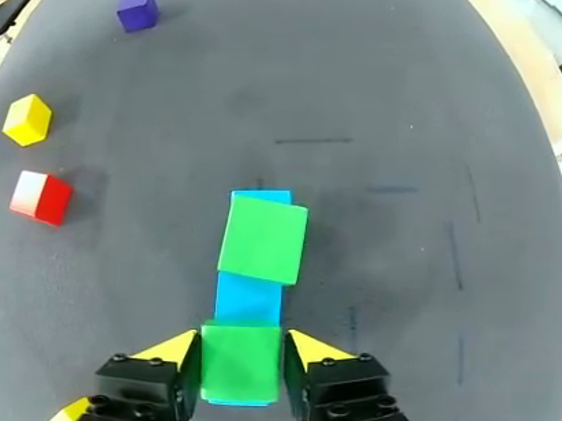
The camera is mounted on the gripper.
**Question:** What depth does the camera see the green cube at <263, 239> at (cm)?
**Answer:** The camera is 10.7 cm from the green cube at <263, 239>.

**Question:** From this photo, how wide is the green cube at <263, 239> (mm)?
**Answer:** I'd say 29 mm.

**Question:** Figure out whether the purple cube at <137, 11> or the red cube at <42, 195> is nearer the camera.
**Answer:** The red cube is nearer.

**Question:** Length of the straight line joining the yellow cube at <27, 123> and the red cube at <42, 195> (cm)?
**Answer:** Approximately 7.7 cm.

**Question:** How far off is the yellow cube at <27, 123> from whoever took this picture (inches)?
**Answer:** 6.4 in, roughly.

